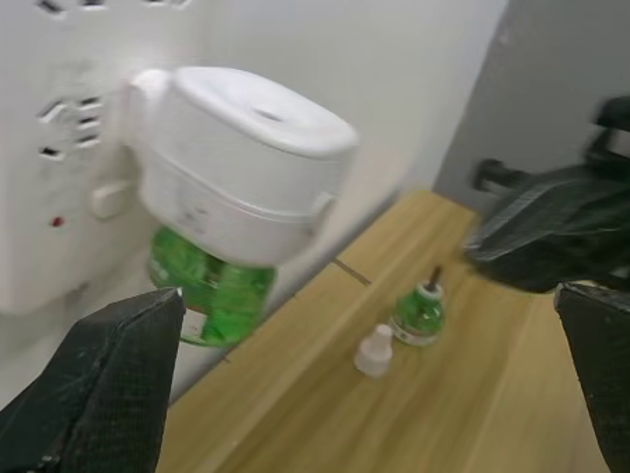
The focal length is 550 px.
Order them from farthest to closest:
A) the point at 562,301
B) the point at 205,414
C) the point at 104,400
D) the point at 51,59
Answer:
the point at 205,414 → the point at 51,59 → the point at 562,301 → the point at 104,400

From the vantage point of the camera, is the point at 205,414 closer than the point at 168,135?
No

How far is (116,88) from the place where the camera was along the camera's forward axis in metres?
0.169

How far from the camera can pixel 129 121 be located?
0.176 m

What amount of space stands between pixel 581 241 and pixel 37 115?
0.481 feet

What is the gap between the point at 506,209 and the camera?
0.132 metres

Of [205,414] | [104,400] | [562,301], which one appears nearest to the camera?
[104,400]

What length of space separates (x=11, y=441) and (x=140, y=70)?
0.137 metres

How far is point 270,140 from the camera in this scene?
15.2 centimetres

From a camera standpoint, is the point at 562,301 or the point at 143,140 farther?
the point at 143,140

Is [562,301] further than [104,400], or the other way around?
[562,301]

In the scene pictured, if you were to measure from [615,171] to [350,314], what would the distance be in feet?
1.169

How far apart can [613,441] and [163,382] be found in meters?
0.071

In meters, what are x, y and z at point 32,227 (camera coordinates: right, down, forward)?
(-0.085, -0.003, 0.168)

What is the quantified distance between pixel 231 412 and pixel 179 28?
0.286 m

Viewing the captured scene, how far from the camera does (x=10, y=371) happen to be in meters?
0.226

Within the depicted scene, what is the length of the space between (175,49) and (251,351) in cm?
29.8

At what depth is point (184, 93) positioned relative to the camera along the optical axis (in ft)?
0.520

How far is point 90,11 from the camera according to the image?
0.150 meters

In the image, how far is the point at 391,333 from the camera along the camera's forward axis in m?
0.438

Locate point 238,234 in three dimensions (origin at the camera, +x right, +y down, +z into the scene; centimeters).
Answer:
(-2.2, -0.1, 16.4)

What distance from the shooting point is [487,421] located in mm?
430

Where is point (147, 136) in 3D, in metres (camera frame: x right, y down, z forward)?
(-0.050, -0.030, 0.169)
